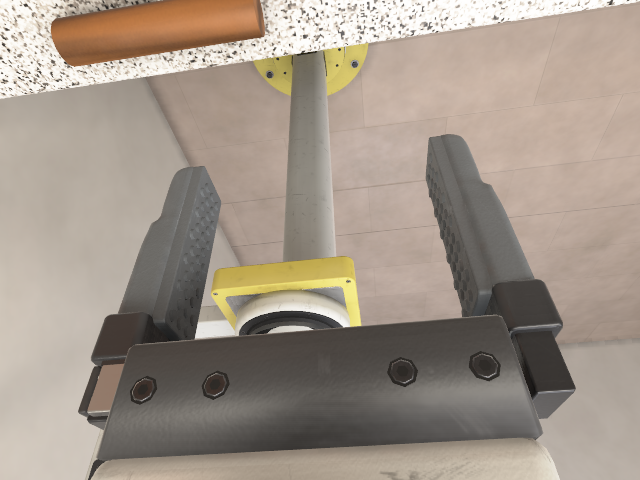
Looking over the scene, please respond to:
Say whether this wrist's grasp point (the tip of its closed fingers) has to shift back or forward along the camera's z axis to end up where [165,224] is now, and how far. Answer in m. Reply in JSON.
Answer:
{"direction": "back", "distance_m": 0.019}

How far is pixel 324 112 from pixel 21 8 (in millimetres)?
664

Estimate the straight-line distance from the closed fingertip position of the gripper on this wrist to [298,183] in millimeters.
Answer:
642

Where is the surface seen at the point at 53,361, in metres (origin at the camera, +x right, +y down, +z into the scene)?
(-0.540, 0.246, 0.807)

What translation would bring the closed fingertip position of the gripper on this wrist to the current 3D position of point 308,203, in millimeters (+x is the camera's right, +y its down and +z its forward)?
(-20, -44, 597)

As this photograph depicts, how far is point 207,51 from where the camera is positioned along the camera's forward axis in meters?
0.350

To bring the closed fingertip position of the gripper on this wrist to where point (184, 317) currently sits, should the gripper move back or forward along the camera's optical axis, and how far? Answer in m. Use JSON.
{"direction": "back", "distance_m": 0.028}

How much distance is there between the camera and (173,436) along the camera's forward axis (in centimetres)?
6.3

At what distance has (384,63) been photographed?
1.283 meters

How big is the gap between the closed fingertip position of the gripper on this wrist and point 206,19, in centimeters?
23.6

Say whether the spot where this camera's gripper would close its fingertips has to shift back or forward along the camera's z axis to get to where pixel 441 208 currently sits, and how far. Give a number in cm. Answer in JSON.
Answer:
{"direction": "back", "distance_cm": 1.9}

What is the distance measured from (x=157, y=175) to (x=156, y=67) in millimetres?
1037

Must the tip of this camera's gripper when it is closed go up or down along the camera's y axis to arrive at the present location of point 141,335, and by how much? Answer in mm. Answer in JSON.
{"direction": "down", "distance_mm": 43}

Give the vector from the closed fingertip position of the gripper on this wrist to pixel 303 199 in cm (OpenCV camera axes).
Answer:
(-3.0, -5.2, 60.5)

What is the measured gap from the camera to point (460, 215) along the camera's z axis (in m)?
0.098

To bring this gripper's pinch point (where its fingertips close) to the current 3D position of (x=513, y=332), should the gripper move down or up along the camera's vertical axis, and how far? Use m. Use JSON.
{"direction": "down", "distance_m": 0.040}

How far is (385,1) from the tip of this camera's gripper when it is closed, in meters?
0.263

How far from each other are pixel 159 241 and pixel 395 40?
1309 mm

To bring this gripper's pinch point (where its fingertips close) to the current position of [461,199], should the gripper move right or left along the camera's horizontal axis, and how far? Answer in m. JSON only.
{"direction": "right", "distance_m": 0.037}

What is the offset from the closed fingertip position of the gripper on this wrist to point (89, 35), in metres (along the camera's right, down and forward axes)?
(-0.176, -0.135, 0.177)
